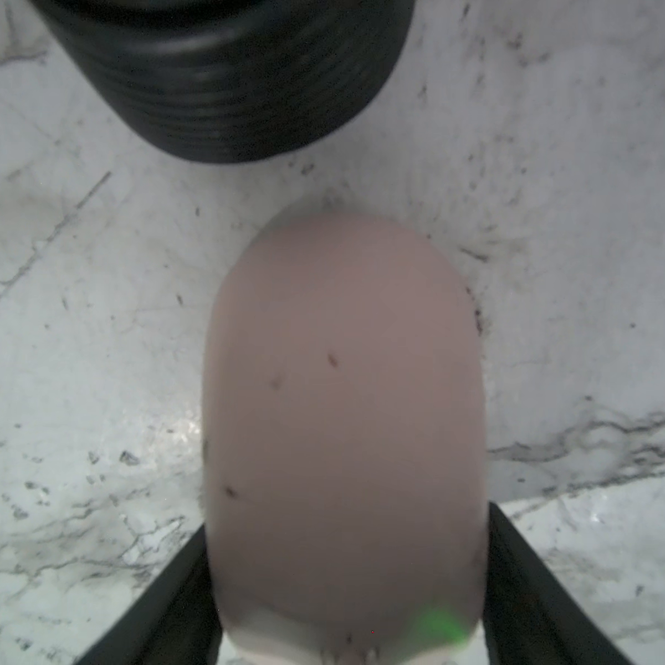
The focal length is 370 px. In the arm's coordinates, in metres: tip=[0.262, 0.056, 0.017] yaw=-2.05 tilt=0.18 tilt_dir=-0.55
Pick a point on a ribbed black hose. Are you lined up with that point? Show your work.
Ribbed black hose: at (228, 73)
Going straight down, the gripper lands at: (350, 516)
Gap right in the picture ≈ -0.018 m
Gap up in the picture ≈ 0.092 m
Picture right, in the arm's axes = (cos(yaw), sin(yaw)) = (cos(-2.05), sin(-2.05)) = (-0.461, -0.887)
Picture up, in the arm's axes = (-sin(yaw), cos(yaw)) = (0.887, -0.461)
Move = gap right * picture right + gap up * picture up = -0.018 * (-0.461, -0.887) + 0.092 * (0.887, -0.461) = (0.090, -0.026) m
Target = tip + move = (0.262, 0.056) + (0.090, -0.026) = (0.352, 0.030) m
Distance to move = sqrt(0.090^2 + (-0.026)^2) = 0.094 m
Lined up (within 0.02 m)? 0.094 >= 0.02, so no
